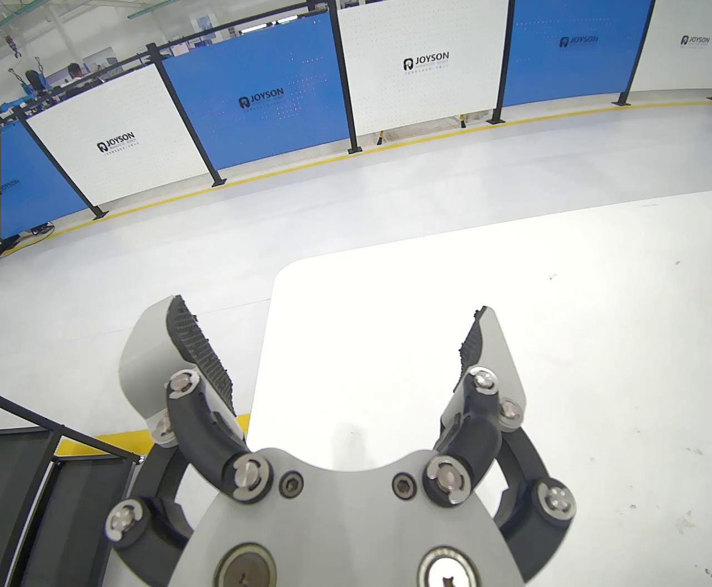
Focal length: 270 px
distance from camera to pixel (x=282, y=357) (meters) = 0.33
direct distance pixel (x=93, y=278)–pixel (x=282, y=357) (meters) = 2.39
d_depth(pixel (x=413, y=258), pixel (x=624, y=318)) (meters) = 0.13
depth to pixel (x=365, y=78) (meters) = 2.16
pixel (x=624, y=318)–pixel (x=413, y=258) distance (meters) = 0.26
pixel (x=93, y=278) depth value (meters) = 1.88
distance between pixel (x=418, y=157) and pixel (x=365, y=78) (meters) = 0.79
